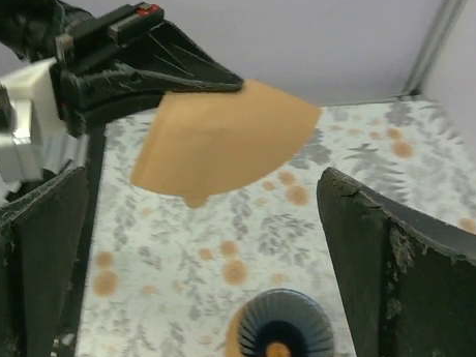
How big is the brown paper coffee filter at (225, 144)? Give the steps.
Physical span: about 9.0 cm
Edges: (157, 116), (278, 167)
Apparent span = sqrt((278 - 157)^2 + (167 - 116)^2) = 131 px
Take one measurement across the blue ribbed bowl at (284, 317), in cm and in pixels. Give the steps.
Physical span: about 9.6 cm
Edges: (238, 332), (331, 332)
Apparent span = 331 - 238 = 93 px
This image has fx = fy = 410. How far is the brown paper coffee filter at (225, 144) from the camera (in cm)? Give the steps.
Depth = focal length * physical span / apparent span = 410 * 9.0 / 131 = 28.2 cm
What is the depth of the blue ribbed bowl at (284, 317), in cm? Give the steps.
Depth = focal length * physical span / apparent span = 410 * 9.6 / 93 = 42.3 cm
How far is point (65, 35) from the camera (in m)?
0.261
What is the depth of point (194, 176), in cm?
27.0
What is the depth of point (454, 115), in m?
0.805
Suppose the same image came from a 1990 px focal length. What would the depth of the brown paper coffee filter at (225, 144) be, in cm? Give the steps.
Depth = focal length * physical span / apparent span = 1990 * 9.0 / 131 = 136.7 cm
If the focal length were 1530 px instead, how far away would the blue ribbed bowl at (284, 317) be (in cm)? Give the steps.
Depth = focal length * physical span / apparent span = 1530 * 9.6 / 93 = 157.9 cm
